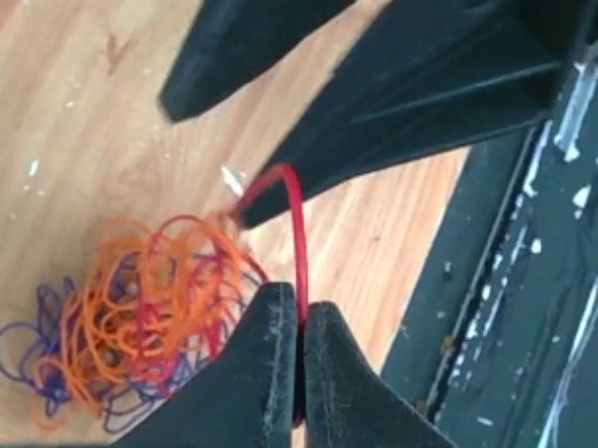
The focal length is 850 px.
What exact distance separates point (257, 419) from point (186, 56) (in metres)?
0.126

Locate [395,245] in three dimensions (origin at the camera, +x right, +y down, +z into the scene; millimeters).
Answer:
(54, 12, 477)

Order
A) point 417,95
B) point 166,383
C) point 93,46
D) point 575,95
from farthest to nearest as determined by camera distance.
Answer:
point 575,95
point 93,46
point 166,383
point 417,95

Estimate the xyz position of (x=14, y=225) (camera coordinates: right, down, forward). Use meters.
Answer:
(-0.143, 0.001, 0.430)

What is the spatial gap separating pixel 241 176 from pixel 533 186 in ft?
0.575

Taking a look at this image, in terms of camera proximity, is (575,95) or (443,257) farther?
(575,95)

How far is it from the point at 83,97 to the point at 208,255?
0.347 feet

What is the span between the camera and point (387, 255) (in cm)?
47.6

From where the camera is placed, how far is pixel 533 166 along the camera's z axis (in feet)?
1.659

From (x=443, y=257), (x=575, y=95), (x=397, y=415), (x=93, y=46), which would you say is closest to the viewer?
(x=397, y=415)

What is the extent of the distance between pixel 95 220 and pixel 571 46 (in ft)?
1.015

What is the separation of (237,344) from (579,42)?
107 millimetres

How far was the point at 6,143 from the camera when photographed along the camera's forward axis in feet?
1.425

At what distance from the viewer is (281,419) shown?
3.61 inches

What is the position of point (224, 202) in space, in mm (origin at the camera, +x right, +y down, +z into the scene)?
(-40, -12, 457)

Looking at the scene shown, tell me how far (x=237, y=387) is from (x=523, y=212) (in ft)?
1.400

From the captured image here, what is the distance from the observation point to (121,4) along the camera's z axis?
458 millimetres

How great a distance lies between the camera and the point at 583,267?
50.3 centimetres

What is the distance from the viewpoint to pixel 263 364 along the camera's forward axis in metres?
0.106

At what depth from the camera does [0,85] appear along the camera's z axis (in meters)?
0.437

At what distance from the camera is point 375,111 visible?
7.12 inches

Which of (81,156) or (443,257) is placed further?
(443,257)
